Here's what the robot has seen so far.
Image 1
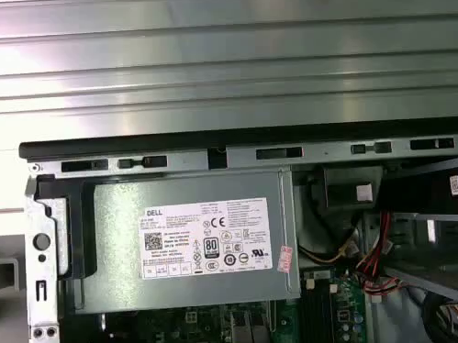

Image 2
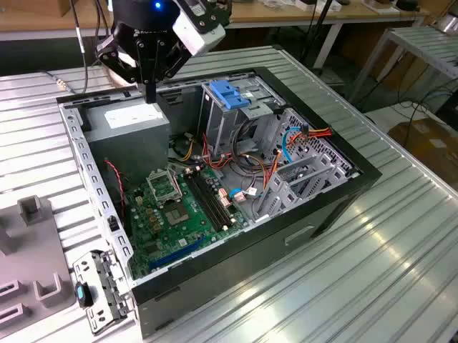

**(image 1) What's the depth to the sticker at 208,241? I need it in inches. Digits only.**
8.4

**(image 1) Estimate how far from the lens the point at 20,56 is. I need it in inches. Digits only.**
15.0

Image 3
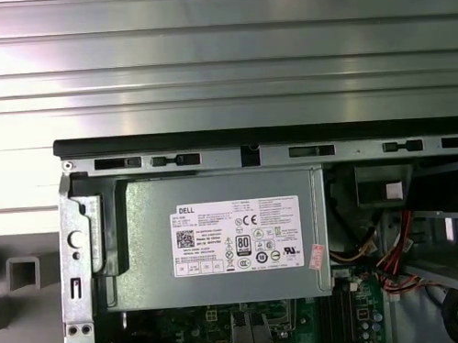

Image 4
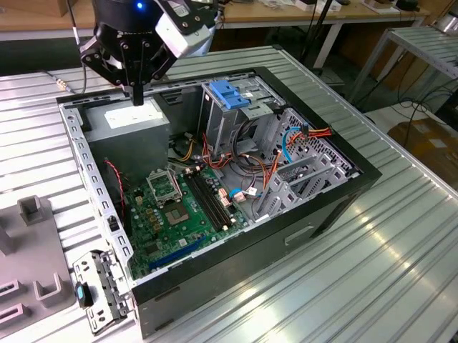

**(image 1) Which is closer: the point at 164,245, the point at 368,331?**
point at 164,245

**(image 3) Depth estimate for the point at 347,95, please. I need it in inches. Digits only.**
15.3

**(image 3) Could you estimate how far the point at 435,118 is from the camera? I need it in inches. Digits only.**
8.5

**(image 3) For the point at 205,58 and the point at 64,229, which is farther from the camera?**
point at 205,58

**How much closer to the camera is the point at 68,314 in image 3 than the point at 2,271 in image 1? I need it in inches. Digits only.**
5.3

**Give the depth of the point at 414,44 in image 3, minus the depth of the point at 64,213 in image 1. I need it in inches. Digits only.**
7.8

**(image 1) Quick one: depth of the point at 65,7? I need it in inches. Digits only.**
15.3

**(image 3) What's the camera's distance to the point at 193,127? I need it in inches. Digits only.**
15.0

